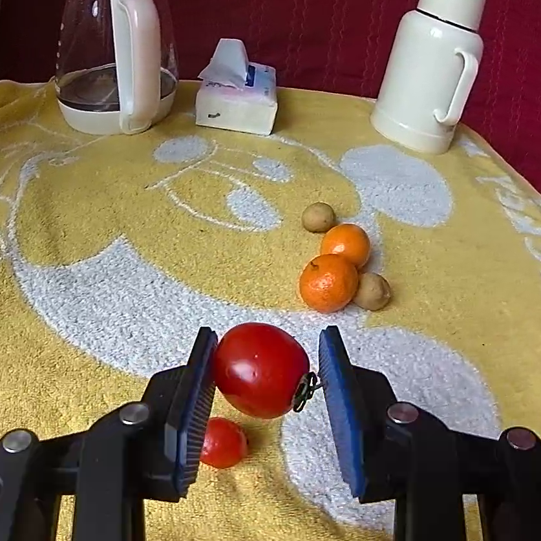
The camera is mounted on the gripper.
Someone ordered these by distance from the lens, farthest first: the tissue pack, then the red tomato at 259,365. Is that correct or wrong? correct
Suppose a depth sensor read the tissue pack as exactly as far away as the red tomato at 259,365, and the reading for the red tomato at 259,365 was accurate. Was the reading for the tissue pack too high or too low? too low
